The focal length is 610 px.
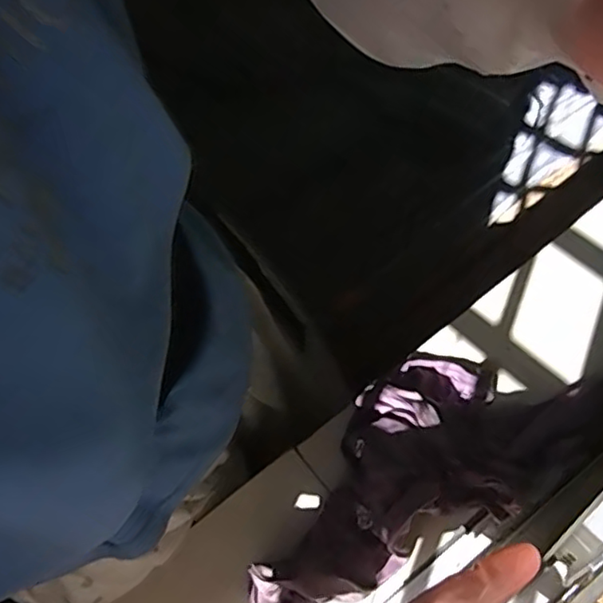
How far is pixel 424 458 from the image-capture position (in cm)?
42.6

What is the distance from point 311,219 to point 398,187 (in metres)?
0.179

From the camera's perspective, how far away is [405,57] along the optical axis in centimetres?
23.5

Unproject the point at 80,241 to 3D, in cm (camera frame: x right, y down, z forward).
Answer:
(-9.3, -2.4, 27.8)

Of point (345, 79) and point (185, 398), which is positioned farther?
point (345, 79)

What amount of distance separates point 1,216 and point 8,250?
13 mm

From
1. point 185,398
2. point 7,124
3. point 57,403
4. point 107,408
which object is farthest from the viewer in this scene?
point 185,398

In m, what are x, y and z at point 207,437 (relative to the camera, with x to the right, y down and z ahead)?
(-0.063, 0.094, 0.416)

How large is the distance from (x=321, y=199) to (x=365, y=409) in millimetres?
781

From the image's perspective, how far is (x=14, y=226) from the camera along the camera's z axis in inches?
9.82

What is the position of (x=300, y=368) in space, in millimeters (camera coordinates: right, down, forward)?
(0, 71, 638)

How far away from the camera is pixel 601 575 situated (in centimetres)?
41.4

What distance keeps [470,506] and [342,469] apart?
106 mm

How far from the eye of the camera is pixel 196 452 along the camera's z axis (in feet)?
1.343

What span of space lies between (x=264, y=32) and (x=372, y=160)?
305mm

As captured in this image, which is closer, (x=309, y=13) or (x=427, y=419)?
(x=427, y=419)

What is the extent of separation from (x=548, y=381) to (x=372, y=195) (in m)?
0.745

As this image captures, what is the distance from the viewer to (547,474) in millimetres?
429

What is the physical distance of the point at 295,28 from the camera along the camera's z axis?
1.207 meters

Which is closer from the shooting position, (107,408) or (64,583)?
(107,408)

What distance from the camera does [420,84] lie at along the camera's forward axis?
1.177 m

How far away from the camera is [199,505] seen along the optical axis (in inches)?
18.06

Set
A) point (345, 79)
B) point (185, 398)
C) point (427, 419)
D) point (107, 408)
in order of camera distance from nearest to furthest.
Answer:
1. point (107, 408)
2. point (185, 398)
3. point (427, 419)
4. point (345, 79)
